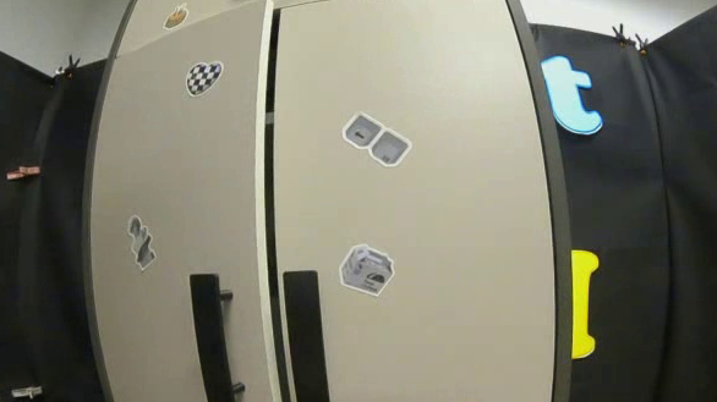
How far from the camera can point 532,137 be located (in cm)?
32.5

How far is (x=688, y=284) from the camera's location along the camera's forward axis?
2.337 ft

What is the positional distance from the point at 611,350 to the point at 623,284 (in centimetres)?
19.6

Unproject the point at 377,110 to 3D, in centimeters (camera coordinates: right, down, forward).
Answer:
(1.6, -9.3, 34.5)

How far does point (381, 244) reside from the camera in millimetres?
321

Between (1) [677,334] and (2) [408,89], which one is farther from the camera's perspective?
(1) [677,334]

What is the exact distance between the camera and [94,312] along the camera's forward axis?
0.36 metres

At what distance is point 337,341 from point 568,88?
973 millimetres

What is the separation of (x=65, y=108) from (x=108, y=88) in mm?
802

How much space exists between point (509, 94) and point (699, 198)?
31.94 inches

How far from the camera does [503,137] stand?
0.33 meters

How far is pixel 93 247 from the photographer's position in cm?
36.6

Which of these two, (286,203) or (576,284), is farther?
(576,284)

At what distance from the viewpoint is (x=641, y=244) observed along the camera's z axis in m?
0.81

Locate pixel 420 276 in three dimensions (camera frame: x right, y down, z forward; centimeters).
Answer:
(5.1, 7.0, 31.3)

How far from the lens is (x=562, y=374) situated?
28.3 centimetres

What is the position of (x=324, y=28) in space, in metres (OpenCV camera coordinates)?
(-0.037, -0.205, 0.372)

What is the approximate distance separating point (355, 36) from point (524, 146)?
20.4 cm

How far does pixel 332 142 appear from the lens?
13.49 inches

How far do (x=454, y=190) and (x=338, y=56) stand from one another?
185 mm

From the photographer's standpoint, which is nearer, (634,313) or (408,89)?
(408,89)
